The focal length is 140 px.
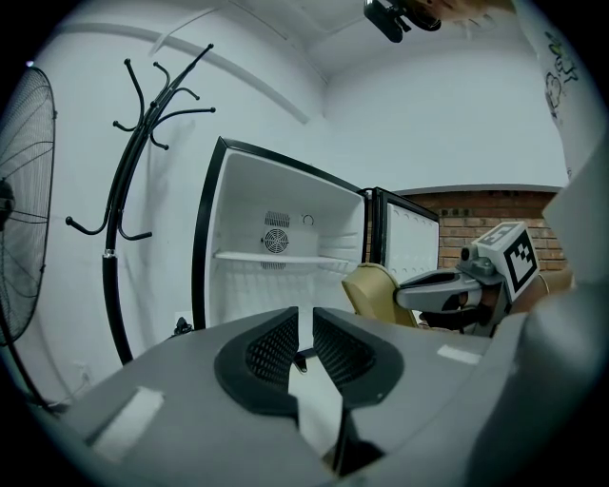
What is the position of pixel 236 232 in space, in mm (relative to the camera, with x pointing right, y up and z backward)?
(-211, 23, -410)

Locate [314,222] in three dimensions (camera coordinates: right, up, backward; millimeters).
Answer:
(33, 71, -553)

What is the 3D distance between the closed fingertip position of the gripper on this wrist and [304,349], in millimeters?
280

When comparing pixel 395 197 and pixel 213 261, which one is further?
pixel 395 197

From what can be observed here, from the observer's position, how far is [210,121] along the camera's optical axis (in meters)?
0.524

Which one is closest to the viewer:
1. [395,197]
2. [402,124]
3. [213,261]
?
[213,261]

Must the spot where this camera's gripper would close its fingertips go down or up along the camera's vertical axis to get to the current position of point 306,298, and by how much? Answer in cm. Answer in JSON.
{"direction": "down", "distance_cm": 17.1}

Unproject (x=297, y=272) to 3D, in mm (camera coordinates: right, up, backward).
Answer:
(-31, -119, -515)

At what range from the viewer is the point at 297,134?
91.2 cm

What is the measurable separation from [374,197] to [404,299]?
30.7cm

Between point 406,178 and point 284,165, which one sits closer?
point 284,165

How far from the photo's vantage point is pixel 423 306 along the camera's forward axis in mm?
129

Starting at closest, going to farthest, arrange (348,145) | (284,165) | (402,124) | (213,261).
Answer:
(213,261), (284,165), (402,124), (348,145)

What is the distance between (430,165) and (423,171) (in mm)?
52

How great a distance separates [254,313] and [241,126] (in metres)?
0.925

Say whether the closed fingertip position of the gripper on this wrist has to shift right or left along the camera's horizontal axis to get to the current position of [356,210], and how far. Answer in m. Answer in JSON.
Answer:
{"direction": "right", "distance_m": 0.143}

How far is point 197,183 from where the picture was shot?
1.707 feet

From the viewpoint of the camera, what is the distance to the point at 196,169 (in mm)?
514

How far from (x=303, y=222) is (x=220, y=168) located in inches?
13.79

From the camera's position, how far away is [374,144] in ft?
2.617

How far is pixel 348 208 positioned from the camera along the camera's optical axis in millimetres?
433

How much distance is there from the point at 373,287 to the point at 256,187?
1.154ft

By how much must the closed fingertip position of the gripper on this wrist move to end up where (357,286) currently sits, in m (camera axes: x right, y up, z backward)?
(0.061, -0.010, -0.073)

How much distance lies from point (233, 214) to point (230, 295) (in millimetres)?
250

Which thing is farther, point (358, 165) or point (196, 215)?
point (358, 165)

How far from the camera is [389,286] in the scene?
0.166m

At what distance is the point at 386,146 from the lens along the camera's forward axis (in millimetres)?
744
